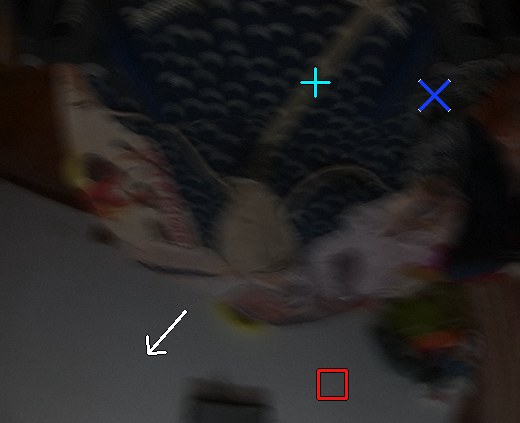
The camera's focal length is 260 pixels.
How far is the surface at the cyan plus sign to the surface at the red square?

Just about 61.9 inches.

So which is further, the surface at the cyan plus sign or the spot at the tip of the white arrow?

My answer is the spot at the tip of the white arrow.

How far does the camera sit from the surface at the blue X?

Estimated at 9.7 inches.

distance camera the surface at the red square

I'd estimate 48.6 inches.

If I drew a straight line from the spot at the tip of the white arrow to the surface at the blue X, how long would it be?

57.8 inches or so.

